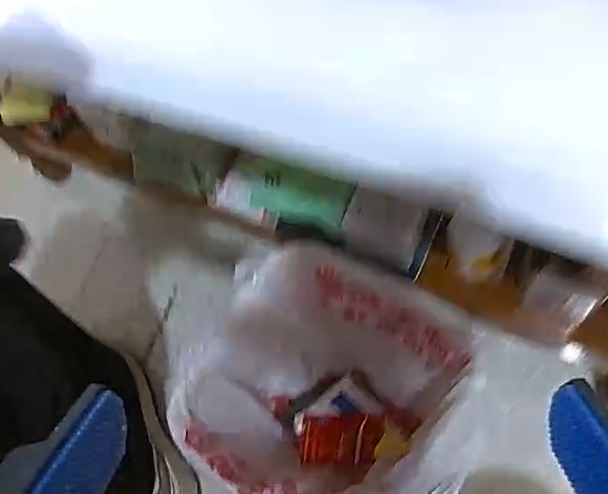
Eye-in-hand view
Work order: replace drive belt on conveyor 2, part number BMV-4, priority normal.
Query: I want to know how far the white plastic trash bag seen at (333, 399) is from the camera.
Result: 0.594 meters
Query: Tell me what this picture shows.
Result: A blurry view past a white surface shows a row of assorted items on a brown ledge and an open white plastic bag with red print holding a few things, with blue gripper tips at the lower edges.
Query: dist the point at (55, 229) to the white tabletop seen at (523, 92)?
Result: 0.835 meters
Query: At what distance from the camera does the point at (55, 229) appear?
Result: 0.854 meters
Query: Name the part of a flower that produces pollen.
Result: The anther, which is part of the stamen, produces pollen.
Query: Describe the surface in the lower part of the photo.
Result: It is a pale, light-coloured floor.
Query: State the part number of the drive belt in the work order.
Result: The part number is BMV-4.
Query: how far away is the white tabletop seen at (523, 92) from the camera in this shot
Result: 0.175 meters
